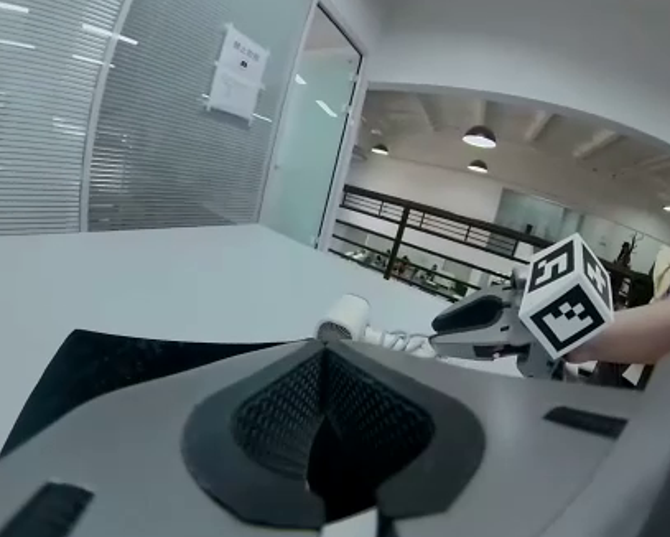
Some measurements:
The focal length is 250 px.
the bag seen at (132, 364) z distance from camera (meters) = 0.24
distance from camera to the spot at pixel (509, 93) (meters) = 1.50
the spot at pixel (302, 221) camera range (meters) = 2.11
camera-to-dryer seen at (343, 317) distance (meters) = 0.38
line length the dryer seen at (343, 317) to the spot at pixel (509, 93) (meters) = 2.36
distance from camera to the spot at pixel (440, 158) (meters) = 4.37
